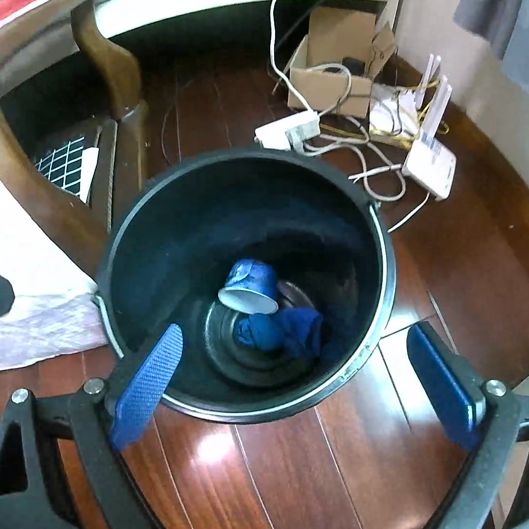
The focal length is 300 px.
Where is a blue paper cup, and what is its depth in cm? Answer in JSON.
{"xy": [248, 291], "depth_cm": 39.2}
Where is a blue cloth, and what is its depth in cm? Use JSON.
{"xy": [294, 330], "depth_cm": 40.5}
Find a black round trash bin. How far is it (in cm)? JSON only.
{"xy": [285, 210], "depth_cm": 33.9}
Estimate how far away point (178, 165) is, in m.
0.269
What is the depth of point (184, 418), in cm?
36.1
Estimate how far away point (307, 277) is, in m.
0.423
